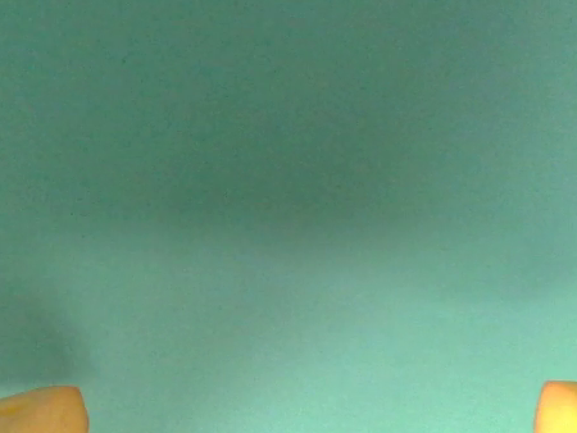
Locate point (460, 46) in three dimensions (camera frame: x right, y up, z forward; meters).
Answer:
(0.028, 0.028, 0.082)

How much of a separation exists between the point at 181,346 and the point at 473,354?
0.214 feet

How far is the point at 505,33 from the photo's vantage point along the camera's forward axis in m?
0.082

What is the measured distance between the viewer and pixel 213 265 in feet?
0.311

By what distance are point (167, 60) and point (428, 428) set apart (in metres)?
0.103

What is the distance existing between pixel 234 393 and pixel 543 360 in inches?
2.86

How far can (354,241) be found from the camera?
9.6cm

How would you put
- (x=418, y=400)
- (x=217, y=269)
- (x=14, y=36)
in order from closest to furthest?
(x=14, y=36), (x=217, y=269), (x=418, y=400)

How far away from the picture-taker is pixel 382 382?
4.45 inches

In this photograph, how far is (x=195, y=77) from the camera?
8.0 centimetres

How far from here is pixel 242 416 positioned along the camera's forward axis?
0.369 feet

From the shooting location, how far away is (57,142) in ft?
0.267

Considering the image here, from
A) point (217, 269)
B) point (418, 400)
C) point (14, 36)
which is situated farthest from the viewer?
point (418, 400)

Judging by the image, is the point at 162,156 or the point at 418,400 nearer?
the point at 162,156

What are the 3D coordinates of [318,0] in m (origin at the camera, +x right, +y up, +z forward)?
(0.005, 0.033, 0.077)

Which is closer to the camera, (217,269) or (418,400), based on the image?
(217,269)

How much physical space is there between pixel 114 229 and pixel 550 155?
0.267 ft

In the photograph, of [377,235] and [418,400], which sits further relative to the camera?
[418,400]

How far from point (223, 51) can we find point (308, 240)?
3.7 cm

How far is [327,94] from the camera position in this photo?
0.083 metres

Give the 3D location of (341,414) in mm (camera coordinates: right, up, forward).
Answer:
(12, -46, 116)

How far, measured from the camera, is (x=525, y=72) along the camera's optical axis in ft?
0.281

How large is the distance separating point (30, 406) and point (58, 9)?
0.061 metres
